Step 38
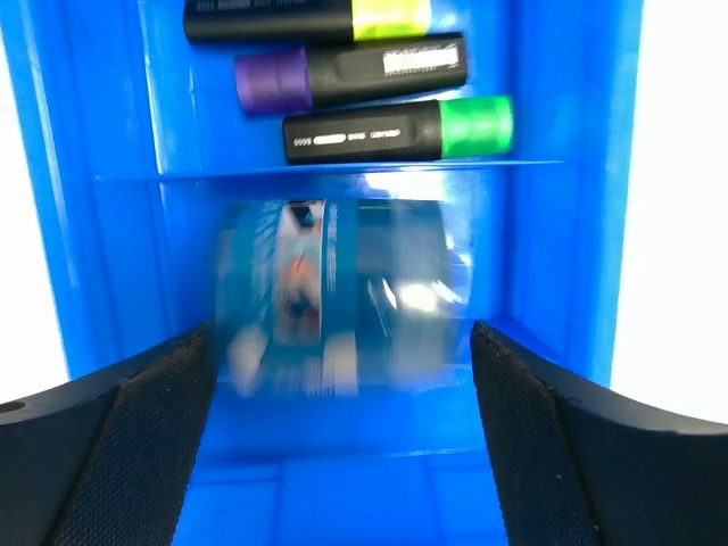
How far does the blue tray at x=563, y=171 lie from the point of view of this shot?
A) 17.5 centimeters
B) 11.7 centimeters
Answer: A)
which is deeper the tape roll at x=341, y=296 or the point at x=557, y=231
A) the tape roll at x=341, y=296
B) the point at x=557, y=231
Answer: B)
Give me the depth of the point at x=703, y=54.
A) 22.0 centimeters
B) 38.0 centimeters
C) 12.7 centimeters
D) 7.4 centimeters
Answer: A)
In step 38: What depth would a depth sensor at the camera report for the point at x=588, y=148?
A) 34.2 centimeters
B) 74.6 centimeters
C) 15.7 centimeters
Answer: C)
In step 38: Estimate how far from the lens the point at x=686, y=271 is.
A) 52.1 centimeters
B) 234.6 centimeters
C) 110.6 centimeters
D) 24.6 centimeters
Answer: D)
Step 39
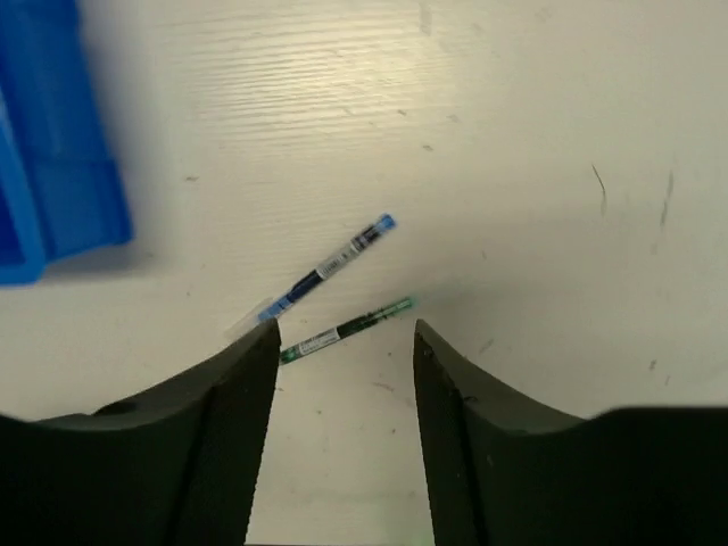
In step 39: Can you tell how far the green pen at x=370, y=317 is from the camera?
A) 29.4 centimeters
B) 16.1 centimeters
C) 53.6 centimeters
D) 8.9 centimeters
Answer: A)
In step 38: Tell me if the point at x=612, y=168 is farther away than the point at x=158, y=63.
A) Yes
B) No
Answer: B)
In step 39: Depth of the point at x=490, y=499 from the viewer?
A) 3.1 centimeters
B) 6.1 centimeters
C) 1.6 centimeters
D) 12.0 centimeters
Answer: B)
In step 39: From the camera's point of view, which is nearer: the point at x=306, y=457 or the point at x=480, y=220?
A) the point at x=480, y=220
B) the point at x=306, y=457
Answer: A)
